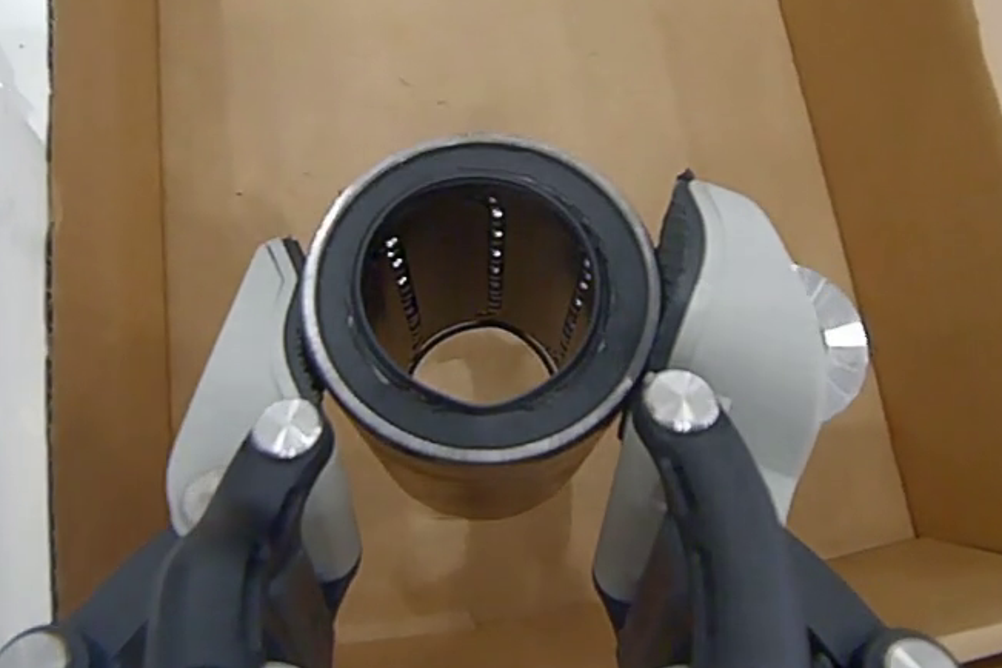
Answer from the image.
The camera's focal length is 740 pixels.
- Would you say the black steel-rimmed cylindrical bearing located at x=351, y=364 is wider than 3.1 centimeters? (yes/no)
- Yes
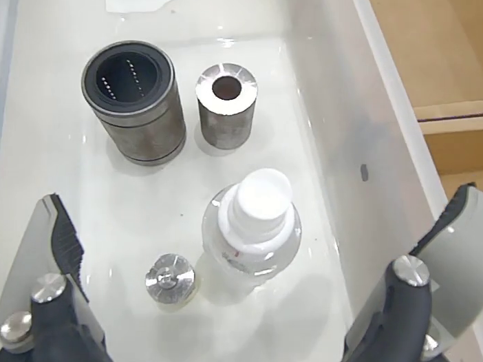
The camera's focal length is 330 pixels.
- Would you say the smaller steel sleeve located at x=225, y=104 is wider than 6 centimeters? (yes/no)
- No
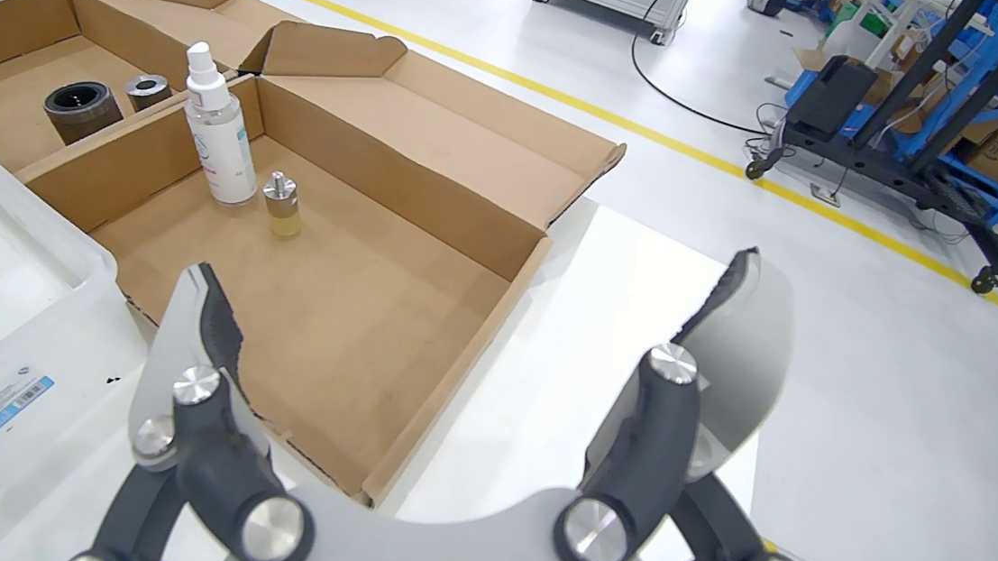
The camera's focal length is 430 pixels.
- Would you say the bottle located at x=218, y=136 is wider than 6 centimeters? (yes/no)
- No
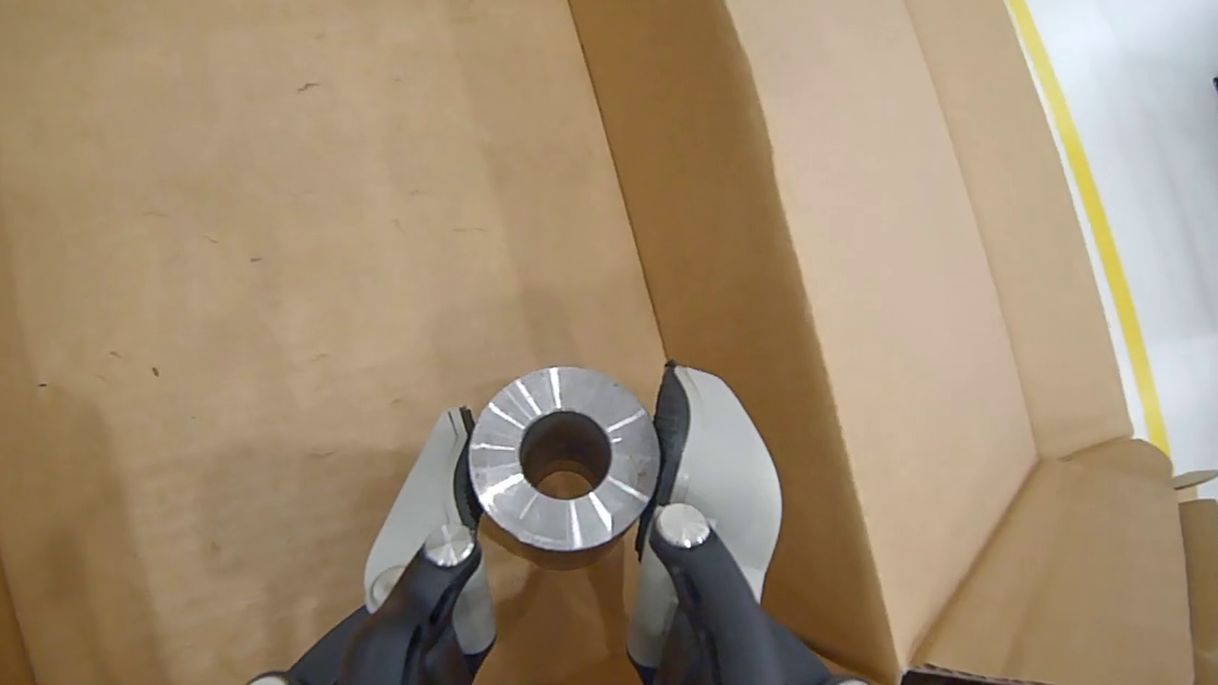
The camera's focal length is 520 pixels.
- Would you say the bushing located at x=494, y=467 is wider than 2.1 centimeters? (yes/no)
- Yes
